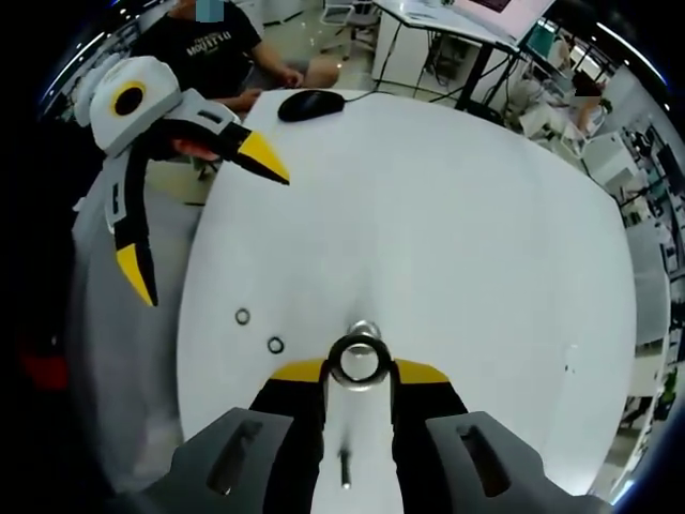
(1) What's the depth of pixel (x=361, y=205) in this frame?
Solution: 27.0 centimetres.
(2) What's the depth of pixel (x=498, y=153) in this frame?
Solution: 31.6 centimetres.
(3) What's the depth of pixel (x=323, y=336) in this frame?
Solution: 22.8 centimetres.
